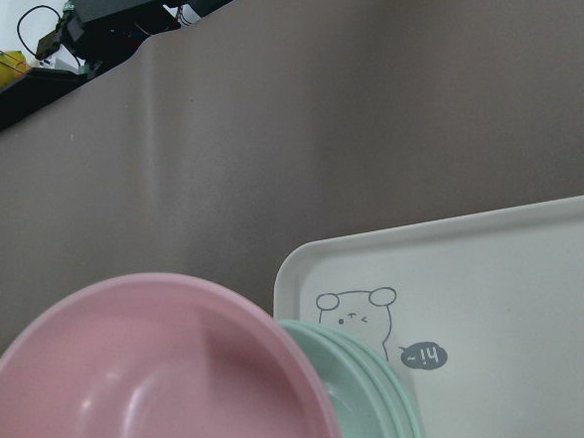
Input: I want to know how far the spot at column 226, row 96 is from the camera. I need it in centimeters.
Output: About 44.3 centimeters.
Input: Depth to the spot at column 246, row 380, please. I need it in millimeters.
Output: About 196 millimeters.
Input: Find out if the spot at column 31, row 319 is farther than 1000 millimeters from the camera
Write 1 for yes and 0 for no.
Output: 0
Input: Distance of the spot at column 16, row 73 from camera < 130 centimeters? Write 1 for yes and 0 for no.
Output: 1
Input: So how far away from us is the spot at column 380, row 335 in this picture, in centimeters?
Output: About 29.4 centimeters.
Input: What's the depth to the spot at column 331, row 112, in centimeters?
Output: About 36.6 centimeters.
